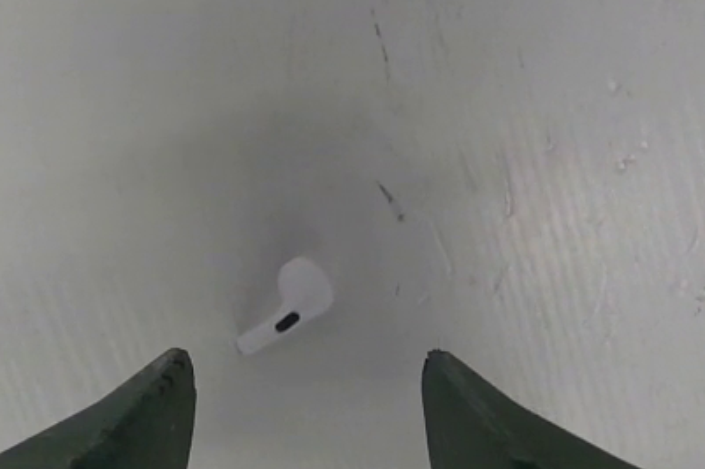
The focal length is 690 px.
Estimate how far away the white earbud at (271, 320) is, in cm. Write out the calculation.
Physical span ≈ 3.3 cm
Opposite edges: (240, 352), (322, 270)
Apparent span = √((322 − 240)² + (352 − 270)²) = 116 px
Distance from the camera = focal length × physical span ÷ apparent span = 690 × 3.3 ÷ 116 = 19.6 cm
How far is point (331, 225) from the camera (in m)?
0.187
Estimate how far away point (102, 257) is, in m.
0.196
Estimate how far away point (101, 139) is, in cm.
19.0
